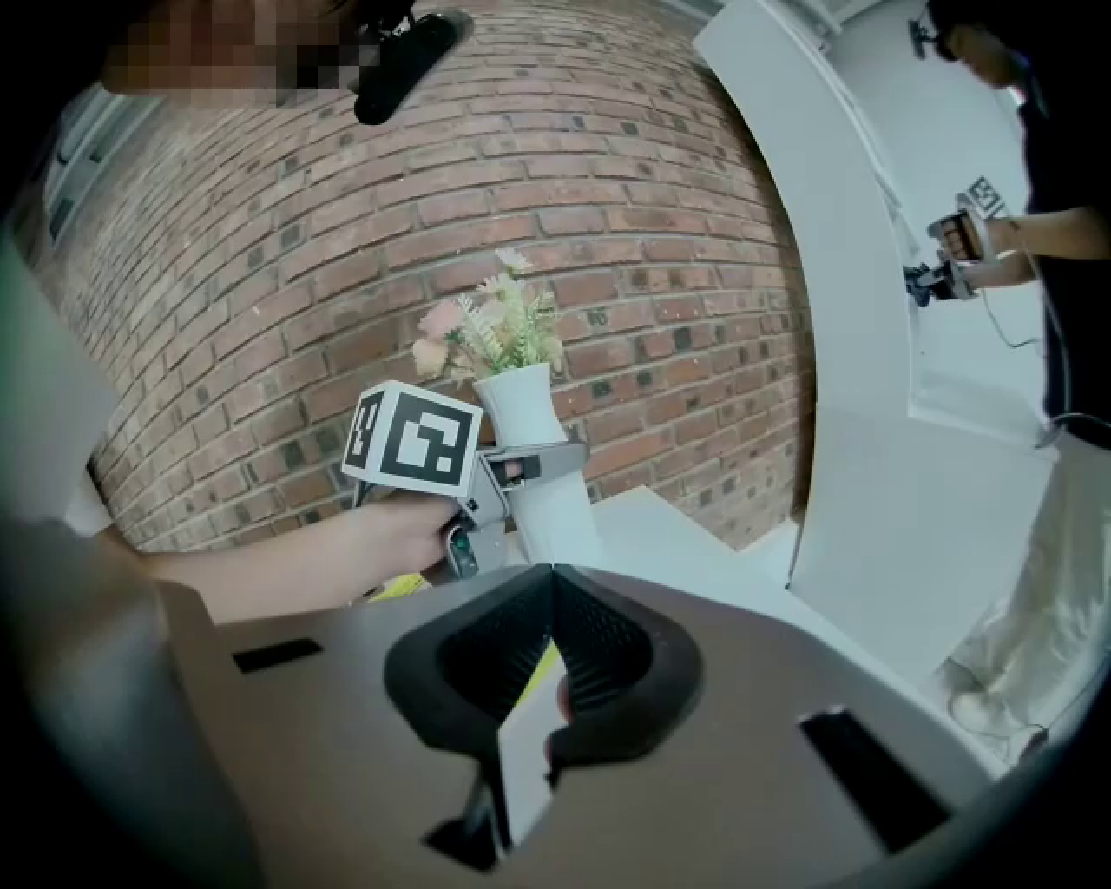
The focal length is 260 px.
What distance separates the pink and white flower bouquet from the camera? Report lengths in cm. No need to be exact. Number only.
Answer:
21
